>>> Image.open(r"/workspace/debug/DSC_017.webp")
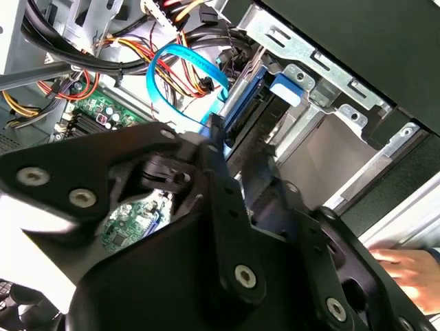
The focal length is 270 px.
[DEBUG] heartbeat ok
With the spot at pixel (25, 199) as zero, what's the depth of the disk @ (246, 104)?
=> about 9.5 cm
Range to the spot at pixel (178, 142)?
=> about 11.3 cm
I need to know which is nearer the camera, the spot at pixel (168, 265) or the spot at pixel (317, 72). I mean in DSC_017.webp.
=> the spot at pixel (168, 265)
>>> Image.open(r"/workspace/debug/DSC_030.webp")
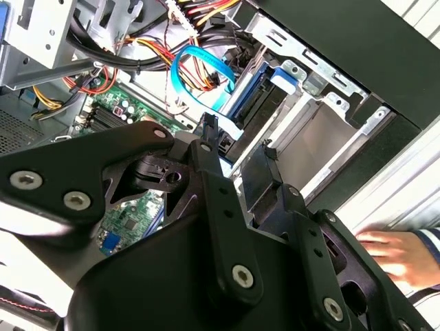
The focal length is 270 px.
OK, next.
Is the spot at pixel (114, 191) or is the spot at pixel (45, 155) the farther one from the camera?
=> the spot at pixel (114, 191)
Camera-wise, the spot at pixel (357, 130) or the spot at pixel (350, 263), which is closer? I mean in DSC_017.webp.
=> the spot at pixel (350, 263)
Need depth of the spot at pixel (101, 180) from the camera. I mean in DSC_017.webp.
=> about 7.4 cm
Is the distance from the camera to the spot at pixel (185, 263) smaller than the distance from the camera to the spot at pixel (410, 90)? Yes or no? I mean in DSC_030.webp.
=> yes
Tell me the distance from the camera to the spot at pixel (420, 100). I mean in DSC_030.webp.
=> about 15.6 cm
